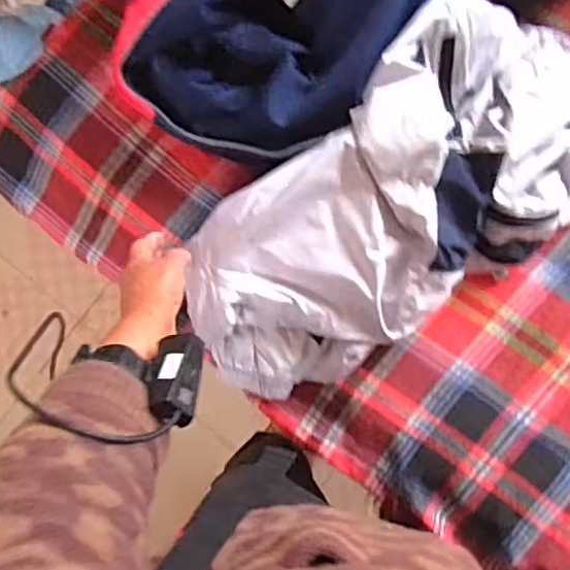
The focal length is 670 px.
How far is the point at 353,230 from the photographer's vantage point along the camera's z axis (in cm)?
63.6

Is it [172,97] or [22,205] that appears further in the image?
[22,205]

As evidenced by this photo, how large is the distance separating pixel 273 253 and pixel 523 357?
29.1cm

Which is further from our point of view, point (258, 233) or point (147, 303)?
point (258, 233)

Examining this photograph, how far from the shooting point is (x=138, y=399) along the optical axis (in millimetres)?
463

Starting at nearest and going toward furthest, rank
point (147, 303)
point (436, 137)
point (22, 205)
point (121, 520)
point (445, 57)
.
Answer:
point (121, 520) → point (147, 303) → point (436, 137) → point (445, 57) → point (22, 205)

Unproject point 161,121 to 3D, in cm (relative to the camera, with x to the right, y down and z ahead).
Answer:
(-12.2, -16.0, 67.4)

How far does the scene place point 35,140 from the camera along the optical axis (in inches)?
29.15

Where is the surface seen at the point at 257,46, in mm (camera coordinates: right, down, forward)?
(-27, -231, 671)

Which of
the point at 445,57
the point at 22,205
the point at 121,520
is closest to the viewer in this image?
the point at 121,520

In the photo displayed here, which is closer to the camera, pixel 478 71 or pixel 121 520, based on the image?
pixel 121 520

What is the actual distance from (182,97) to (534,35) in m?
0.36

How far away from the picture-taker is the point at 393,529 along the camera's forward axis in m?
0.47

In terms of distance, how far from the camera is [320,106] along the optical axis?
66.4cm

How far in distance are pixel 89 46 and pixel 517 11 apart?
44.7cm

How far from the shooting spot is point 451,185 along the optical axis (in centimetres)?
62.8

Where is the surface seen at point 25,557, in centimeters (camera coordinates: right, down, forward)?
(-11.2, 11.8, 28.0)

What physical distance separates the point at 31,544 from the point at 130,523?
93 mm

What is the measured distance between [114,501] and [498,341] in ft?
1.55

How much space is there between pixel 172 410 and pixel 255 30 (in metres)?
0.40

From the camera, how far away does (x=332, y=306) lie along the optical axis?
2.154 feet

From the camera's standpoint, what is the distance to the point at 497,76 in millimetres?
681

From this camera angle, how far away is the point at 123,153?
0.73 metres
